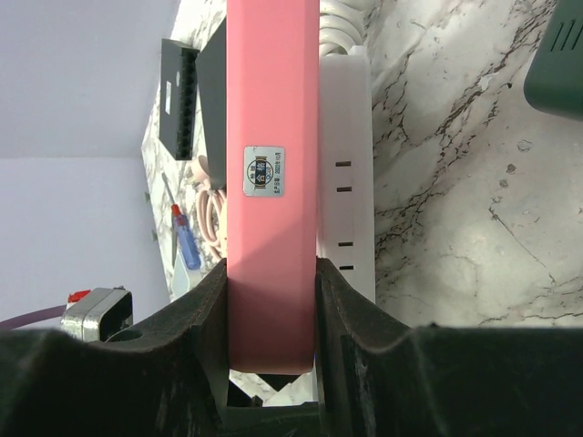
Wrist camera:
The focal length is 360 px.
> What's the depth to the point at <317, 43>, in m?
Roughly 0.110m from the viewpoint.
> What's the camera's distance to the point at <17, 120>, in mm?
That's 653mm.
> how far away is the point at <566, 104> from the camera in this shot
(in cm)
10.6cm or so.
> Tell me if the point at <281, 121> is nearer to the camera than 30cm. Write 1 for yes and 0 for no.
1
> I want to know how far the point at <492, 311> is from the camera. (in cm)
The point at <492, 311> sits about 18.3cm away.
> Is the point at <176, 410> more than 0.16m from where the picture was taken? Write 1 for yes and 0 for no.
0
